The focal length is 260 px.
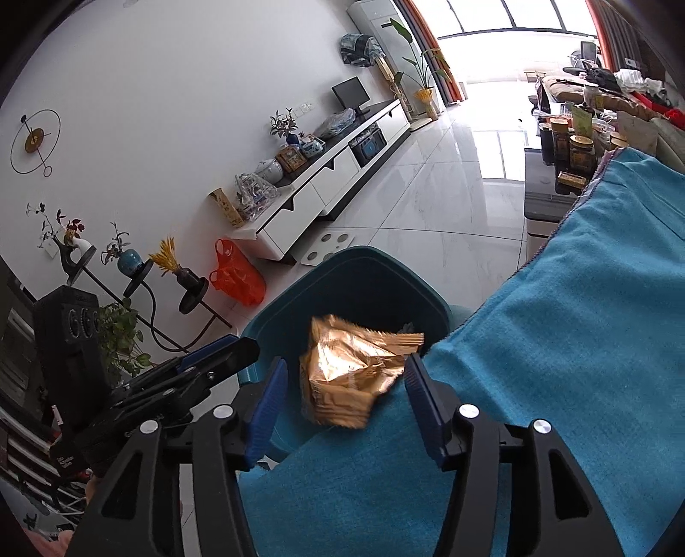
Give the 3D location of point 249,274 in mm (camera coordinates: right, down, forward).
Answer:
(-571, -139, 1511)

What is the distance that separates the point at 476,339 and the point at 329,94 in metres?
2.556

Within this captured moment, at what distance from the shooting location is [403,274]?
238mm

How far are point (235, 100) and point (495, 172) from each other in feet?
5.957

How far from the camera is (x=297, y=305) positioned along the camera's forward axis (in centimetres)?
31.3

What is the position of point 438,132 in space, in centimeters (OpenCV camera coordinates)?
(90.3, -158.1, 205.7)

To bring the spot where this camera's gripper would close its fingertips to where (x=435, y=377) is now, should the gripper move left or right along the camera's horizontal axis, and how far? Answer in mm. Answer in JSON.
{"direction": "right", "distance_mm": 42}

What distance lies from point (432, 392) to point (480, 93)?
4.022 meters

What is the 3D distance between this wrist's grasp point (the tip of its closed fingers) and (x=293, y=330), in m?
0.203

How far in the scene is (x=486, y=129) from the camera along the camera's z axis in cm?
176.2

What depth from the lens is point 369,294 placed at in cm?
30.1

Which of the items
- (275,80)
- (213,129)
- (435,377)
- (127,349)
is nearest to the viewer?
(435,377)

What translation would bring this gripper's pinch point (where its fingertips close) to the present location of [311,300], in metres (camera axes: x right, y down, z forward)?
(-0.040, -0.032, 0.184)

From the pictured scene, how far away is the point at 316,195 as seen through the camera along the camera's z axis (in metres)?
1.614

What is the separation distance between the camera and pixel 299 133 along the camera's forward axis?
1736mm

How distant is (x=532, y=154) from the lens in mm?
723

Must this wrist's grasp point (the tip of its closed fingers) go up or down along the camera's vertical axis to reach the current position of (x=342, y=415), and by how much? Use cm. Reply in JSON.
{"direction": "down", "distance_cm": 2.1}

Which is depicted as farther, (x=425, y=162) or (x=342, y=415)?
(x=425, y=162)

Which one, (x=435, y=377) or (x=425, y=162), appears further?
(x=425, y=162)

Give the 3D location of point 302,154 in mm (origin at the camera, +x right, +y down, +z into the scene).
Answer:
(-298, -1004, 1646)

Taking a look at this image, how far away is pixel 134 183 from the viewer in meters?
1.052

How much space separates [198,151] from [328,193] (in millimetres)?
930

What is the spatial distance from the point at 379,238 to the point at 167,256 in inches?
45.52

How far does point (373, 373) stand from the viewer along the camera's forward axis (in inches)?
5.41

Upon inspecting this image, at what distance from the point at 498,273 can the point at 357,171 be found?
1337mm

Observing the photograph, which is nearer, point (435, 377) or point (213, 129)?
point (435, 377)

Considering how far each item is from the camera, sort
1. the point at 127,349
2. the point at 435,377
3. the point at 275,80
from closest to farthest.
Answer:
the point at 435,377, the point at 127,349, the point at 275,80
